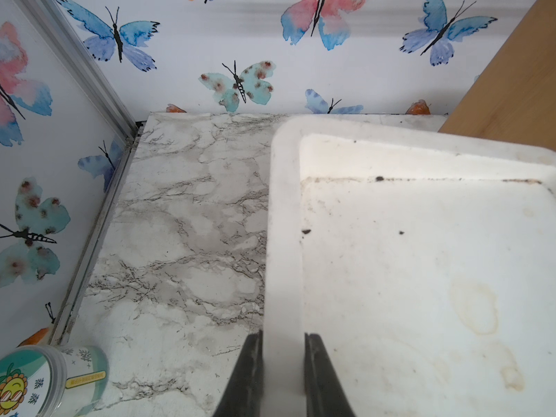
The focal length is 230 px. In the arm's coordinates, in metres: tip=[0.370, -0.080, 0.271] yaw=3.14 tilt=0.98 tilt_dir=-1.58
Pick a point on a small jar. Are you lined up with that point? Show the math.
Small jar: pixel (33, 382)
Going straight down, the gripper lands at: (279, 343)
Offset right in the image ≈ -0.245 m
Offset up in the image ≈ -0.027 m
Image right, in the arm's axes = (cos(yaw), sin(yaw)) = (cos(3.14), sin(3.14)) = (-1.000, 0.002)
Image up, in the arm's axes = (-sin(yaw), cos(yaw)) = (-0.002, -1.000)
Move = offset right × image right + offset up × image up = -0.245 × (-1.000, 0.002) + (-0.027) × (-0.002, -1.000) = (0.245, 0.027) m
Goal = tip + move = (0.370, -0.080) + (0.245, 0.027) = (0.615, -0.053) m
Distance to move = √(0.245² + 0.027²) = 0.246 m
Lined up (within 0.02 m)? 0.246 ≥ 0.02, so no
